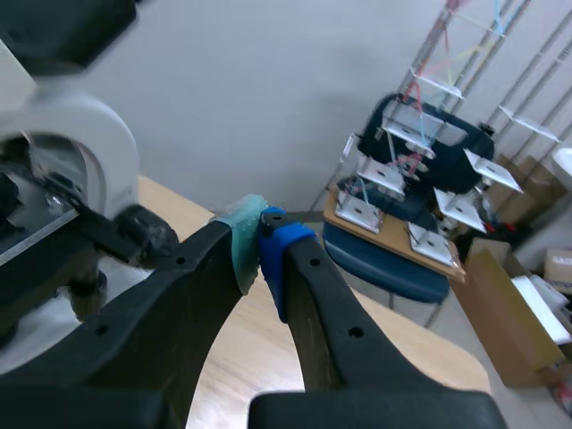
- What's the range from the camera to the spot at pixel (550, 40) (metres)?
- 1.147 metres
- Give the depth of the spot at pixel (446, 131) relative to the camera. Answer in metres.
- 1.162 metres
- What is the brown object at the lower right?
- It is an open cardboard box.
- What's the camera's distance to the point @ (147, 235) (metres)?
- 0.310 metres
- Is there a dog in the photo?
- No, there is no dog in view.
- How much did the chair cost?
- I can't tell the chair's price from a photo.
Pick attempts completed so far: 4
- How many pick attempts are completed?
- 4 pick attempts.
